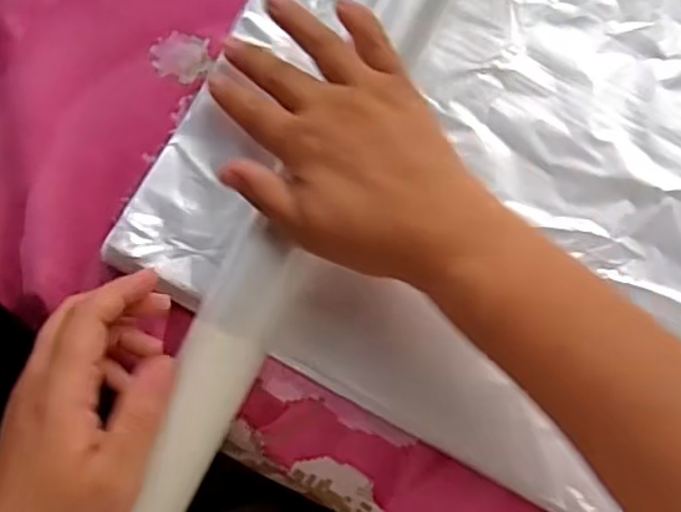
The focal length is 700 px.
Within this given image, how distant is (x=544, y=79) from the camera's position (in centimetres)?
36.5

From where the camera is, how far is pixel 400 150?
0.30 meters

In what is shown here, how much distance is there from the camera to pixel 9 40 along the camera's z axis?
367mm

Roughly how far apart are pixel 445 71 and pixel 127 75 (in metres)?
0.17

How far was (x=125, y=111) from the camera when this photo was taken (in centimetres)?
37.0

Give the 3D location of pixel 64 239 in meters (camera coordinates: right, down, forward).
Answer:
(-0.148, -0.009, 0.364)

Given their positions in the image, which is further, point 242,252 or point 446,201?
point 242,252

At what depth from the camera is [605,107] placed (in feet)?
1.20

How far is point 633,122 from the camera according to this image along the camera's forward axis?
14.32 inches

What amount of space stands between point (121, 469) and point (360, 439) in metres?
0.13

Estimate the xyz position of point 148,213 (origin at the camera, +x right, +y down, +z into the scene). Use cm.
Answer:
(-9.8, -2.2, 34.8)

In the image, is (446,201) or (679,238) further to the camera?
(679,238)

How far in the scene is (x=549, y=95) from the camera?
0.36 meters

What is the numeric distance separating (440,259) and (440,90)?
12.1cm

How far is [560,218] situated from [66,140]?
26.2 cm

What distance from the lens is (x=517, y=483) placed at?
35.0cm

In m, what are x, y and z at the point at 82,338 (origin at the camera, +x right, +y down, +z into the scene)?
(-0.107, 0.034, 0.284)

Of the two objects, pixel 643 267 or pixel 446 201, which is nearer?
pixel 446 201

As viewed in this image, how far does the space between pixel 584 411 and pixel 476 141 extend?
15.6cm

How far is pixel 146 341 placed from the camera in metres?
0.33

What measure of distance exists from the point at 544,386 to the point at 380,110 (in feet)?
0.43
